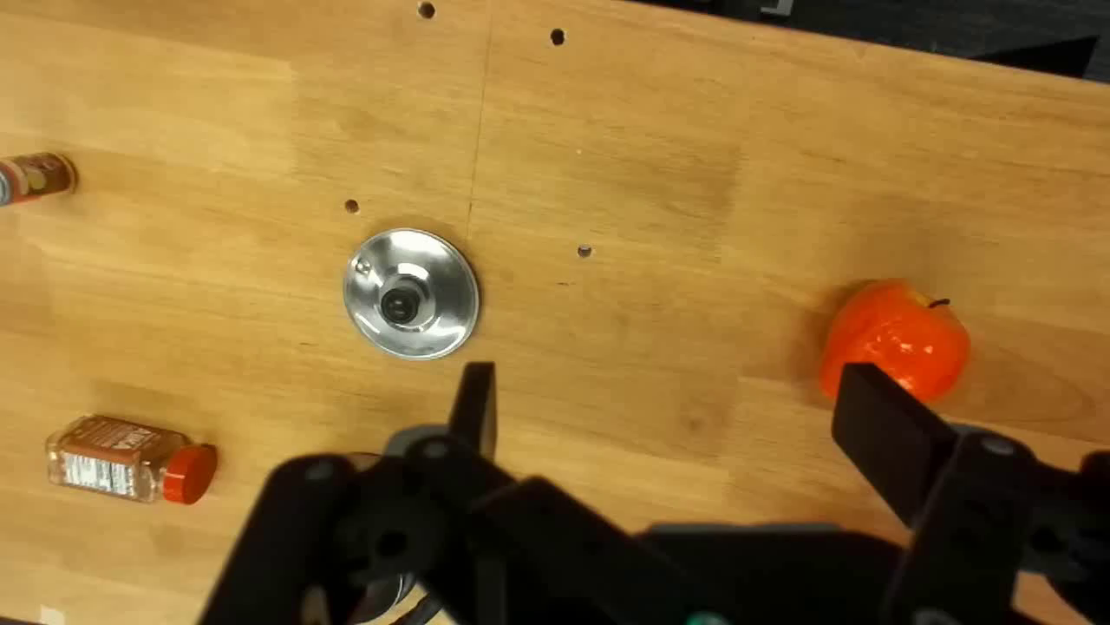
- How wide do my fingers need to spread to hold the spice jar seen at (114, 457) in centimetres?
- Around 5.4 centimeters, I'd say.
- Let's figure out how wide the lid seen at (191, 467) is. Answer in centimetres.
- Best guess: 3.4 centimeters.
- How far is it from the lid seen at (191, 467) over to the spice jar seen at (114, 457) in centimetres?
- Around 5.1 centimeters.
